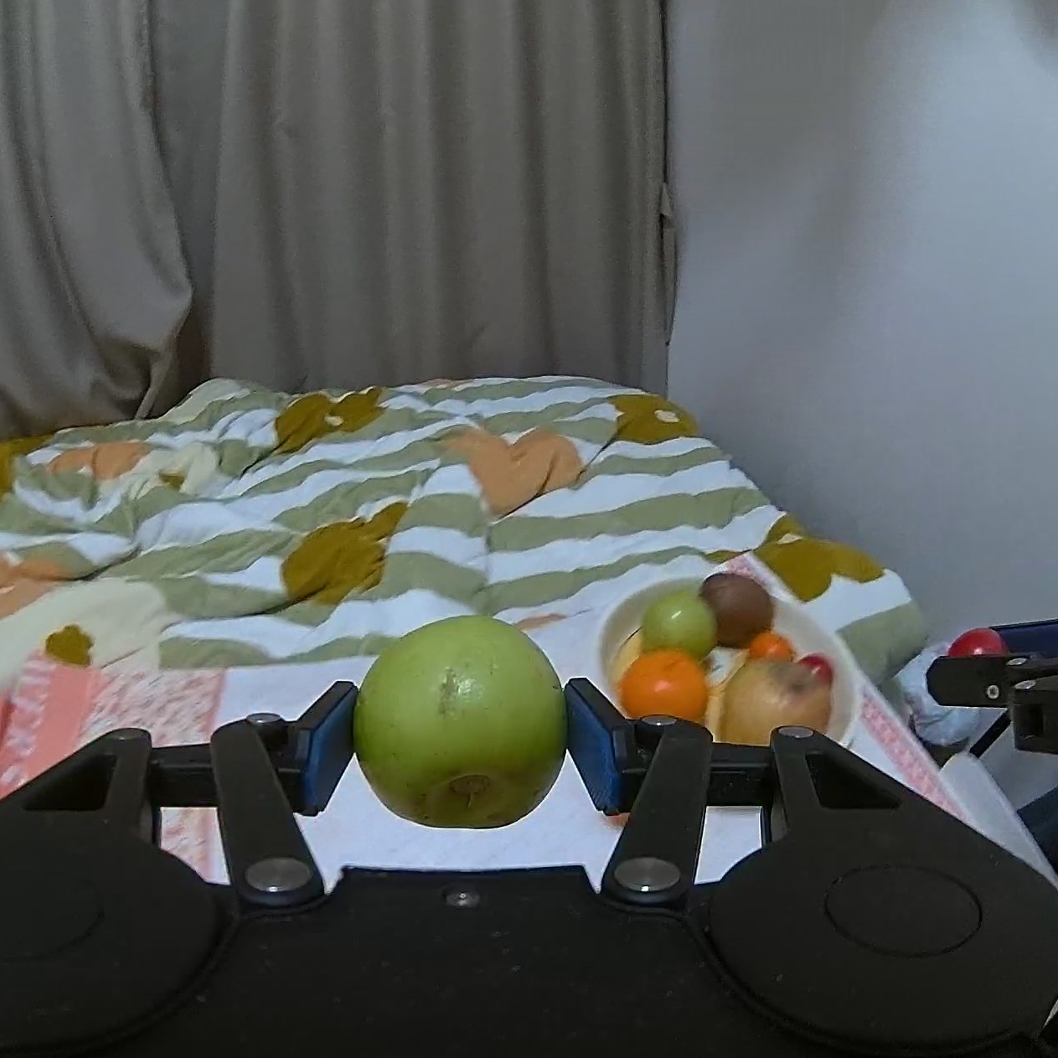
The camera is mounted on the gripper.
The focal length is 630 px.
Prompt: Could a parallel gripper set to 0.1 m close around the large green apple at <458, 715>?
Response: yes

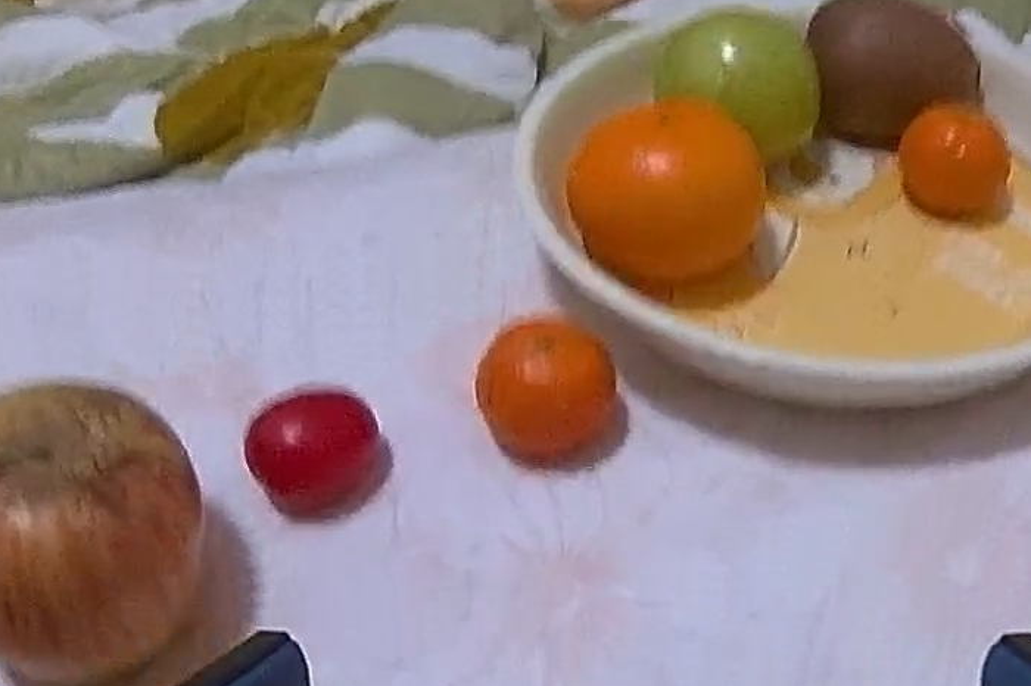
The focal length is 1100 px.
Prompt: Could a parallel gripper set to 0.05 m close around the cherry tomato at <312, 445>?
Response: yes

